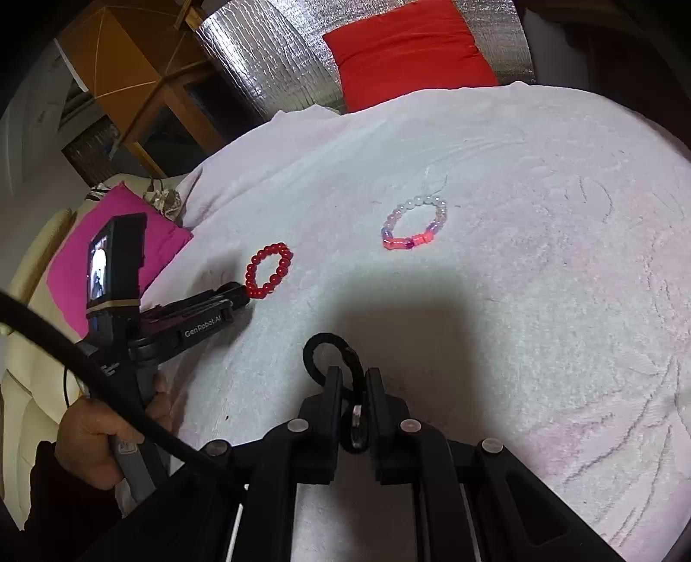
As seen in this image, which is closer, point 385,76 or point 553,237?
point 553,237

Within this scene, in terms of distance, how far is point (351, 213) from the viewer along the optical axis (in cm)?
22.8

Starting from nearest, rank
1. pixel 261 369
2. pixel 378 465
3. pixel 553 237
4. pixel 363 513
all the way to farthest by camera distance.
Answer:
pixel 378 465
pixel 363 513
pixel 553 237
pixel 261 369

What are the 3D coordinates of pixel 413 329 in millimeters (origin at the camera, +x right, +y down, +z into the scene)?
(34, 13, 141)

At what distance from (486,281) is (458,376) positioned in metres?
0.056

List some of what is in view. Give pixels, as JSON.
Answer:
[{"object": "metal ring", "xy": [356, 416]}]

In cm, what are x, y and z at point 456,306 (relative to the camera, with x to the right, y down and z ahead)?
(5.8, 0.1, 13.6)

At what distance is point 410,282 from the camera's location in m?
0.159

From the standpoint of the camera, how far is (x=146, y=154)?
2.360ft

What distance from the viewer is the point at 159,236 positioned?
467 mm

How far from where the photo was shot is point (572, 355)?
9.2cm

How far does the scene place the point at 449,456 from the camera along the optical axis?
0.205 feet

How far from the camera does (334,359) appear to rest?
150mm

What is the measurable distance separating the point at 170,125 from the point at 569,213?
1108 millimetres

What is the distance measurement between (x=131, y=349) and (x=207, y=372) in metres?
0.094

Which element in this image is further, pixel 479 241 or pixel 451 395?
pixel 479 241

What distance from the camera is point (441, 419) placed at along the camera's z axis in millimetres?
109

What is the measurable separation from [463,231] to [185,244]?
1.827 ft
